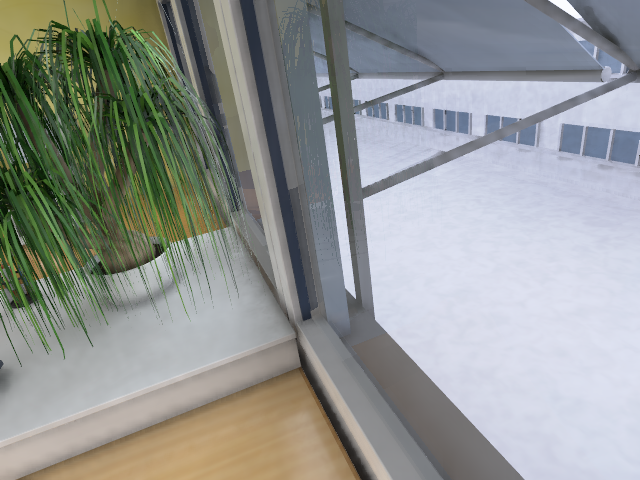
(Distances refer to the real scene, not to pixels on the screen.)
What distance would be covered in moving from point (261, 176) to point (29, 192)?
0.60 m

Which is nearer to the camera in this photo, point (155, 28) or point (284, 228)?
point (284, 228)

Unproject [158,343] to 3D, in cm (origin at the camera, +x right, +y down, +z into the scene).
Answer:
(-41.2, 26.4, 102.4)

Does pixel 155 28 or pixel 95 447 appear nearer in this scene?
pixel 95 447

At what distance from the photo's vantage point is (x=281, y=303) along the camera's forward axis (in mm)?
1124

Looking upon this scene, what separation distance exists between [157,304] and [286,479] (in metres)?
0.65

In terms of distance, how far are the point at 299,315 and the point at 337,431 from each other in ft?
0.94

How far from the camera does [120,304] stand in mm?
1222

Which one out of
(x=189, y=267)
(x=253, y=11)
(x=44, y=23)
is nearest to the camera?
(x=253, y=11)

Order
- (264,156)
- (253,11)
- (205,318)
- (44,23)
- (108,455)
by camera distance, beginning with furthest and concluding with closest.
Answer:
(44,23), (205,318), (108,455), (264,156), (253,11)

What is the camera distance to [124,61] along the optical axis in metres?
0.94

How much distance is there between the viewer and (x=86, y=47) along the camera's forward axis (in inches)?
35.22

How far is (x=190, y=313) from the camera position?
3.701 feet

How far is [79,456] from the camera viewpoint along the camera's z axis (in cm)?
90.0

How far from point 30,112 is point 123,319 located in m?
0.58

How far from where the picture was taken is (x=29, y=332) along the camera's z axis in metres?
1.16

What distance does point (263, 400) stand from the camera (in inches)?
38.24

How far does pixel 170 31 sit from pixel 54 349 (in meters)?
1.92

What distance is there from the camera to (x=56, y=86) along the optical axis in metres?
0.81

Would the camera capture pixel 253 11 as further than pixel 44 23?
No

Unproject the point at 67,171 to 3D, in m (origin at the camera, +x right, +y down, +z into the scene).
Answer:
(-0.682, -0.185, 1.083)

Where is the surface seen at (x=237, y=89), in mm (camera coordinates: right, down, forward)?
(-175, -318, 848)

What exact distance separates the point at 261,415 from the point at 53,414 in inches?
17.29
